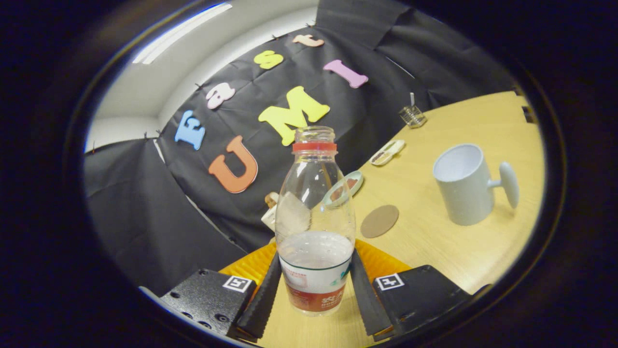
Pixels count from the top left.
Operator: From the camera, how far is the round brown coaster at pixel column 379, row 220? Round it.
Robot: 30 centimetres
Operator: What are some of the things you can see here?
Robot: Bottle, mug, coaster, colourful letters, table, gripper
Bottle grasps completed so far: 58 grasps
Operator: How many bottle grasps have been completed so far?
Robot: So far, 58 grasps have been completed.
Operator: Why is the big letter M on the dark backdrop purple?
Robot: It isn't purple; the M is yellow.
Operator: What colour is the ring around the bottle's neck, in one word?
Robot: Red
